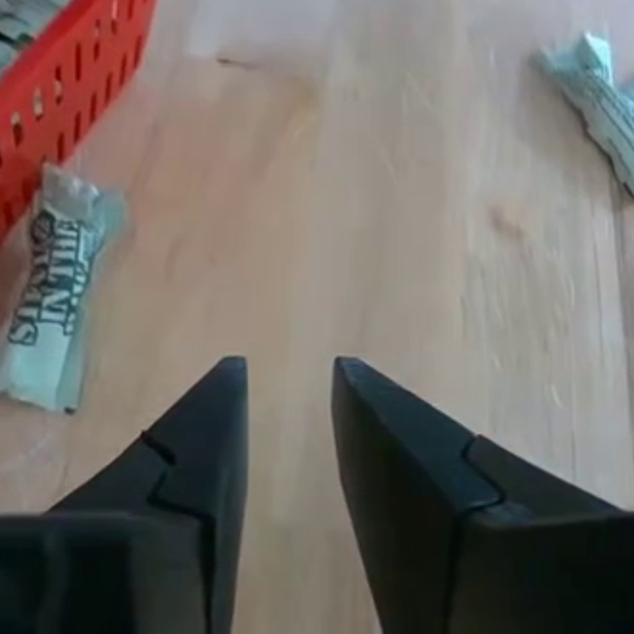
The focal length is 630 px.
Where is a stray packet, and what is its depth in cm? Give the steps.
Position in the image: (50, 289)
Endpoints: (22, 401), (96, 187)
Apparent span = sqrt((96 - 22)^2 + (401 - 187)^2) = 226 px
Physical span: about 5.0 cm
Depth = focal length * physical span / apparent span = 630 * 5.0 / 226 = 13.9 cm
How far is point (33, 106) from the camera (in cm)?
11.9
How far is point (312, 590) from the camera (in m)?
0.131
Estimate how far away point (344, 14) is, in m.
0.197
